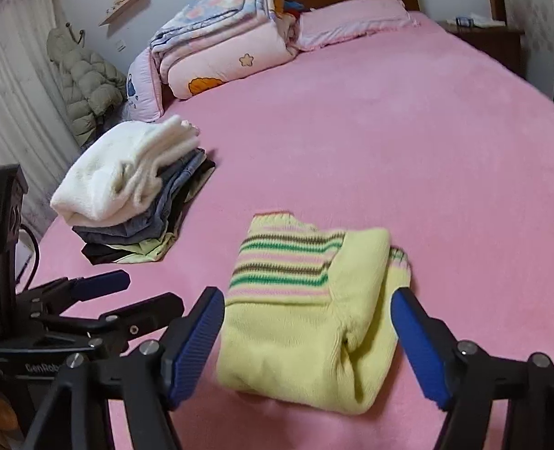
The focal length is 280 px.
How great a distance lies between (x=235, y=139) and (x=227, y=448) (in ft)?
2.053

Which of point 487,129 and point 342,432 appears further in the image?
point 487,129

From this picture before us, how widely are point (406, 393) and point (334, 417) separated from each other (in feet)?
0.212

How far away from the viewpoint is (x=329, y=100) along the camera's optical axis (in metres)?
0.620

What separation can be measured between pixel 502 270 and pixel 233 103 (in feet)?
2.992

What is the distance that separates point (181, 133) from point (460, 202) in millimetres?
503

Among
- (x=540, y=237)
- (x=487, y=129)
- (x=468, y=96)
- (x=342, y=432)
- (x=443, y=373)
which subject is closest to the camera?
(x=443, y=373)

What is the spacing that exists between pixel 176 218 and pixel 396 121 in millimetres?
443

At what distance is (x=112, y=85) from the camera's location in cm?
154.3

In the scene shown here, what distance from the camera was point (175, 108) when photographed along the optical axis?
4.117 feet

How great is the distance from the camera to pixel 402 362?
0.202 metres

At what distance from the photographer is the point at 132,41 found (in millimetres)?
1645

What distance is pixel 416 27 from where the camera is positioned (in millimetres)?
920

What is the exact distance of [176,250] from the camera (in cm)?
44.4

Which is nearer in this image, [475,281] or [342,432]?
[342,432]

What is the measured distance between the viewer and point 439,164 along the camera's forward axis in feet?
1.126

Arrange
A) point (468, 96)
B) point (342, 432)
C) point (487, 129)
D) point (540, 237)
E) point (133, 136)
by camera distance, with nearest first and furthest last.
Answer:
point (342, 432) → point (540, 237) → point (487, 129) → point (468, 96) → point (133, 136)

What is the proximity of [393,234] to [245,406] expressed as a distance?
246mm

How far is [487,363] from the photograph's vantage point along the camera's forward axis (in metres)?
0.056

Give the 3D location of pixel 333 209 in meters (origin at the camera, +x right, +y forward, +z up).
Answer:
(0.076, 0.368, 0.020)

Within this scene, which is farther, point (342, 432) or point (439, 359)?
point (342, 432)

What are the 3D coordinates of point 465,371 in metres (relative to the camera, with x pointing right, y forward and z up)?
(0.051, 0.057, -0.042)

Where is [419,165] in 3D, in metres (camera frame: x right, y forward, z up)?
(0.204, 0.359, 0.085)
